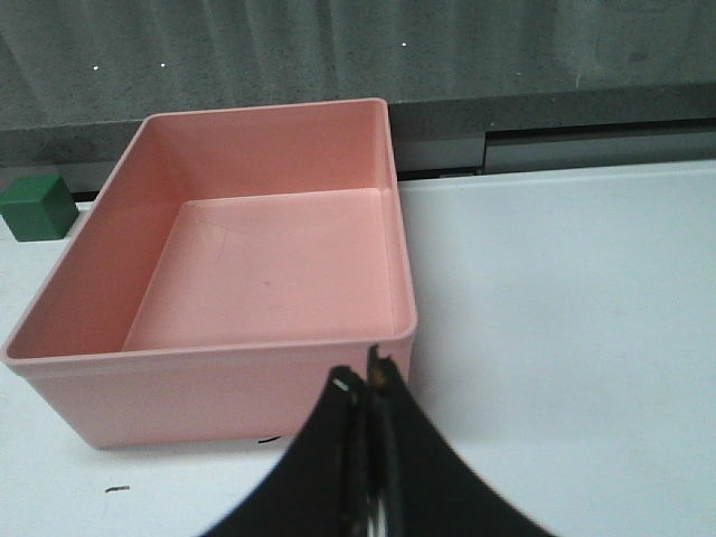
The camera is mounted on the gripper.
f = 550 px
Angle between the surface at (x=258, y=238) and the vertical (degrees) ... 90
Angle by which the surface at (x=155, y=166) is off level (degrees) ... 87
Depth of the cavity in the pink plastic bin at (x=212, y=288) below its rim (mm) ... 98
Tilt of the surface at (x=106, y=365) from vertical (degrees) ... 2
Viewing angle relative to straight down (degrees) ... 49
